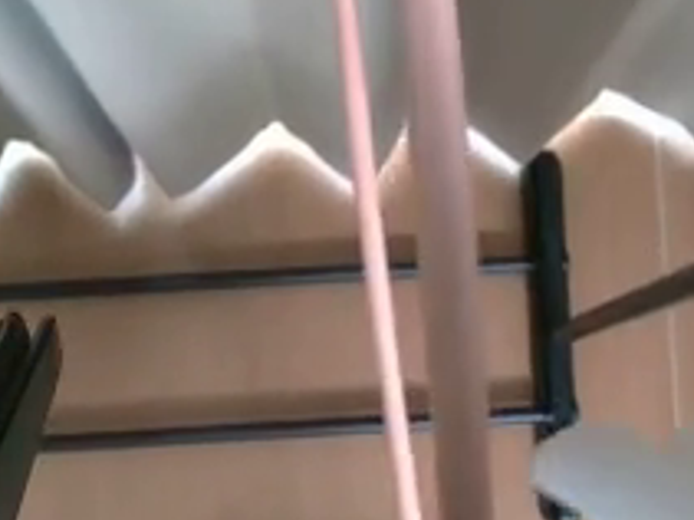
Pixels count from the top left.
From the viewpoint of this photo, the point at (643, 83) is 115.0 cm away.
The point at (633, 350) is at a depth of 116.8 cm.
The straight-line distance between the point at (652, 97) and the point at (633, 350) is 27.1 cm.
